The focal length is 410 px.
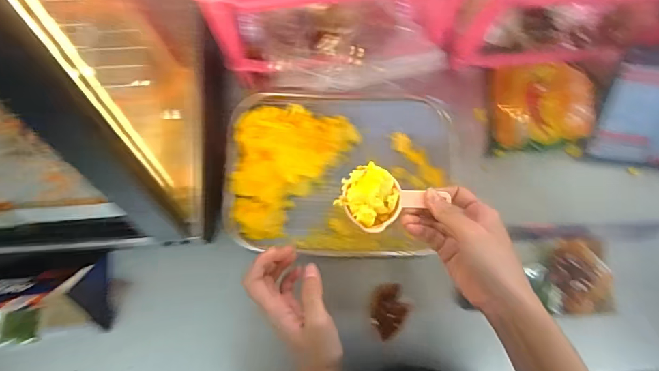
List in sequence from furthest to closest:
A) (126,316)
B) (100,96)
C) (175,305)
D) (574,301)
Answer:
(175,305) > (126,316) > (574,301) > (100,96)

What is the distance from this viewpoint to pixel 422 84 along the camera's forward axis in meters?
0.572

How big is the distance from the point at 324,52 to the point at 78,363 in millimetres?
511

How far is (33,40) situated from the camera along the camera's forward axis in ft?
0.681

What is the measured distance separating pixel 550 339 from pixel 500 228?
97mm

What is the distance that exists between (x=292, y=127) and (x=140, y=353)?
1.268ft

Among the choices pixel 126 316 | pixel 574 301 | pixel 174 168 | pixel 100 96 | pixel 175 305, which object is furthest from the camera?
pixel 175 305

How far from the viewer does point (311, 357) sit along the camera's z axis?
36.1cm

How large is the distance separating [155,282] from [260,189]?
22.9 centimetres

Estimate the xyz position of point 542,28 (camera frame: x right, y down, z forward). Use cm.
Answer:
(33.0, -24.3, 63.1)

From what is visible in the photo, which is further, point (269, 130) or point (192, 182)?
point (269, 130)

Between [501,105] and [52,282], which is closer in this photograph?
[52,282]

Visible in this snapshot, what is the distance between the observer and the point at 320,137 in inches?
21.22

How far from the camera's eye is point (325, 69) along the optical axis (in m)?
0.533

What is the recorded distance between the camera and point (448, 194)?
389 millimetres

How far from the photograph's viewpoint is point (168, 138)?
1.436 ft

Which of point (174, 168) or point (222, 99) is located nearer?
point (174, 168)

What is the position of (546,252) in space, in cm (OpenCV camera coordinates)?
(26.9, 8.3, 50.5)

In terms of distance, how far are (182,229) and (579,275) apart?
46.9 cm

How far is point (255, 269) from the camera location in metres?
0.384

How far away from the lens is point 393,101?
58.0 cm

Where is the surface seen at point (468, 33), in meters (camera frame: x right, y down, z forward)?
(0.181, -0.199, 0.531)

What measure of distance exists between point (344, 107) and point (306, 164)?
0.106 m
